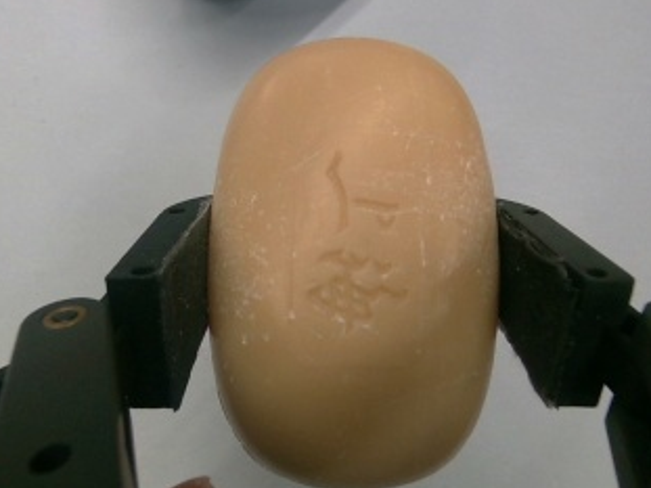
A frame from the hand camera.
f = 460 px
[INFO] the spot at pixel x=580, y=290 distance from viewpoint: 7.2 cm
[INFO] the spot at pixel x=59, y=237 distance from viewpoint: 18.7 cm
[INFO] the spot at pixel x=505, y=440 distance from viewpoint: 17.0 cm
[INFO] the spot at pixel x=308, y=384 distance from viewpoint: 7.8 cm
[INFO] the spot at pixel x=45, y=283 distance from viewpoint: 18.2 cm
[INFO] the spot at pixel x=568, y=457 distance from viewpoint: 16.9 cm
